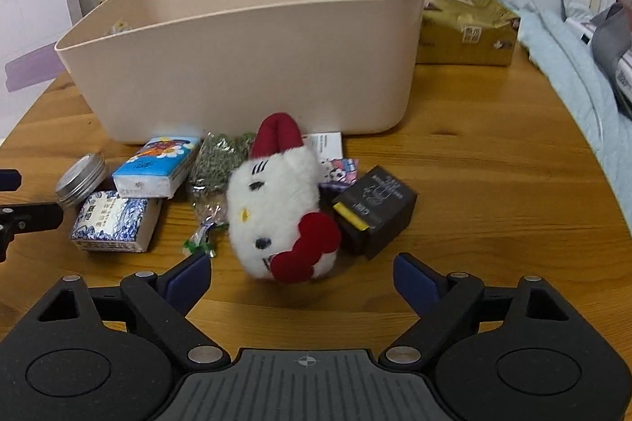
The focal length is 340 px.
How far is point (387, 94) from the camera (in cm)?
22.1
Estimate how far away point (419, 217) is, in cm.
20.9
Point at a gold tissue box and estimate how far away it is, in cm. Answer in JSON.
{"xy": [467, 39], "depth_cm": 29.3}
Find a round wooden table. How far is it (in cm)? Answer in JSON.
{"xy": [489, 178], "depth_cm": 22.2}
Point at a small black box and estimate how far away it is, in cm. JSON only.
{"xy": [375, 208], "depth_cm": 18.0}
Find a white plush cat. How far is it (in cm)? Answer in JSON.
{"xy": [280, 210], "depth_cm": 16.2}
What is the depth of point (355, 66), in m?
0.20
